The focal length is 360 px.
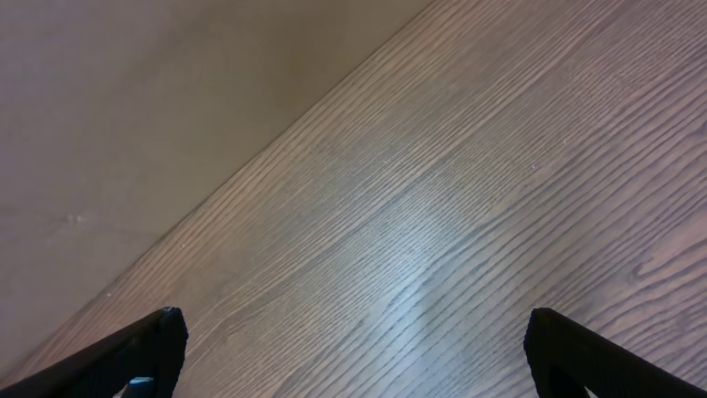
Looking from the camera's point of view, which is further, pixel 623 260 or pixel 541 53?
pixel 541 53

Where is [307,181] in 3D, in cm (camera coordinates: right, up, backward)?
(-5.4, 2.0, -45.7)

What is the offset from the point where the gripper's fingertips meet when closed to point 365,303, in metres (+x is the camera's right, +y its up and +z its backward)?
(0.017, -0.084, -0.307)

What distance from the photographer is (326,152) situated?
458 millimetres

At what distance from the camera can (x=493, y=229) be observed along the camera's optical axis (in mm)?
380

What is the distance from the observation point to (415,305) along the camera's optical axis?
385 mm

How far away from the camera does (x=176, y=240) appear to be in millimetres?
497

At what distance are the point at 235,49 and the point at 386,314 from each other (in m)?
0.312

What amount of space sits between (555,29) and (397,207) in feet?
0.894

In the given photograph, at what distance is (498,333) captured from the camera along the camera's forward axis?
35.7 cm

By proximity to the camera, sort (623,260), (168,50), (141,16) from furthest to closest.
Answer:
(623,260)
(168,50)
(141,16)

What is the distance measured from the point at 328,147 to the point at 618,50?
33.9 cm

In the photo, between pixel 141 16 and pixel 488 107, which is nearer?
pixel 141 16

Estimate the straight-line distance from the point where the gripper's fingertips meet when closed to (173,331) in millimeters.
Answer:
45

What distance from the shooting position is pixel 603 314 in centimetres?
33.5

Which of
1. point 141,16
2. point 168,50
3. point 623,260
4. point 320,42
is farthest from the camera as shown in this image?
point 320,42

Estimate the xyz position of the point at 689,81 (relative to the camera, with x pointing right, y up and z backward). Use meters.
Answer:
(0.340, 0.116, -0.356)

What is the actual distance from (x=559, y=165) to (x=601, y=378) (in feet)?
1.177

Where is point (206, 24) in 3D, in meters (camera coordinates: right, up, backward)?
(-0.123, 0.148, -0.304)

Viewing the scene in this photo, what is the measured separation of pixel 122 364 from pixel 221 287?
0.415 meters

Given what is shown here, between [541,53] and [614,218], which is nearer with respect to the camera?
[614,218]

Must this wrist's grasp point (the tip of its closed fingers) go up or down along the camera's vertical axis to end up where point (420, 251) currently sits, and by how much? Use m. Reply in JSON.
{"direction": "down", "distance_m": 0.025}

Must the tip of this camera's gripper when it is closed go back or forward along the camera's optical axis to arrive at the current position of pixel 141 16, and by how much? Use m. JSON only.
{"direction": "forward", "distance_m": 0.173}

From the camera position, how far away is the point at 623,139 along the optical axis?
0.362 metres

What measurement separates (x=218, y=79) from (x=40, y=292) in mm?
350

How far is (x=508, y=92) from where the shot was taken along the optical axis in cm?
40.6

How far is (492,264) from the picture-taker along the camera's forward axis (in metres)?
0.373
